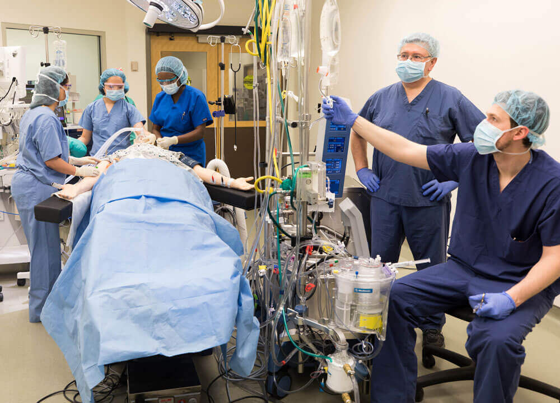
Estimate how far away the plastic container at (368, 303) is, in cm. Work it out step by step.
Opposite edges: (364, 258), (364, 333)
Real size ≈ 24.3 cm
Apparent size = 333 − 258 = 75 px
Focal length ≈ 500 px
Depth = focal length × real size ÷ apparent size = 500 × 24.3 ÷ 75 = 162.0 cm
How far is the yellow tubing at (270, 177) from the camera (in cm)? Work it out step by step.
Opposite edges: (254, 182), (281, 183)
Real size ≈ 10.1 cm
Apparent size = √((281 − 254)² + (183 − 182)²) = 27 px
Depth = focal length × real size ÷ apparent size = 500 × 10.1 ÷ 27 = 187.0 cm
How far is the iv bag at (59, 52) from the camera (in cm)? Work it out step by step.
Opposite edges: (60, 39), (60, 67)
Real size ≈ 23.8 cm
Apparent size = 67 − 39 = 28 px
Depth = focal length × real size ÷ apparent size = 500 × 23.8 ÷ 28 = 425.0 cm
